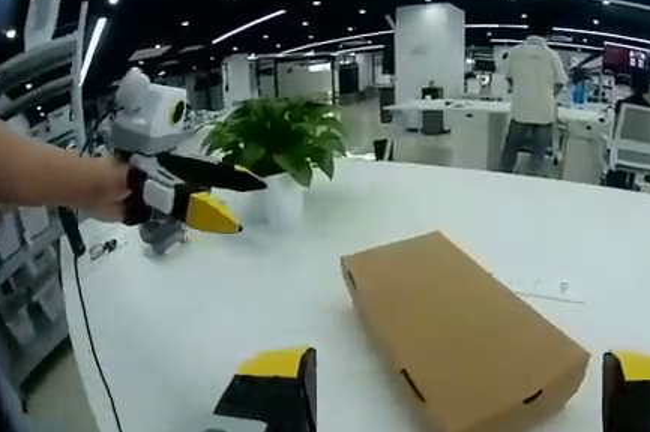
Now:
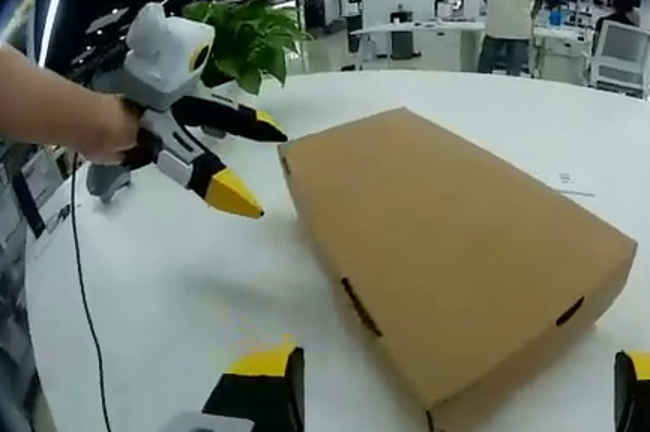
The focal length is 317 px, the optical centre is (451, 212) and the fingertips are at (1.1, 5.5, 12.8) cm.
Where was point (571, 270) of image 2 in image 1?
[540, 365]
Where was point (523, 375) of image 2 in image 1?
out of view
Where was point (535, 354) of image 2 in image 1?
[516, 421]
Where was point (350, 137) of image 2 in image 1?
[396, 254]
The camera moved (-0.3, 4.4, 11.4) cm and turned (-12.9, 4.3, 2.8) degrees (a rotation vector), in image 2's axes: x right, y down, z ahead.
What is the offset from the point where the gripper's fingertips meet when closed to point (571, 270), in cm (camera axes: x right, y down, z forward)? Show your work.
Match in image 1: (540, 365)
Lens distortion: too large to triangulate
Depth: about 15.1 cm
Right of the camera: about 6.1 cm
Down from the camera: about 3.0 cm
Offset = (right, down, depth) - fingertips = (6.1, 3.0, 15.1) - (1.1, 5.5, 12.8) = (5.0, -2.5, 2.3) cm
Between the fingers? no
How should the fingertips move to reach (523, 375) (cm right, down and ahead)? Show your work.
Match in image 1: out of view, so can't triangulate
Depth: about 14.5 cm
Right of the camera: about 3.7 cm
Down from the camera: about 8.5 cm
Offset = (right, down, depth) - fingertips = (3.7, 8.5, 14.5) - (1.1, 5.5, 12.8) = (2.6, 3.0, 1.7) cm
Between the fingers? no
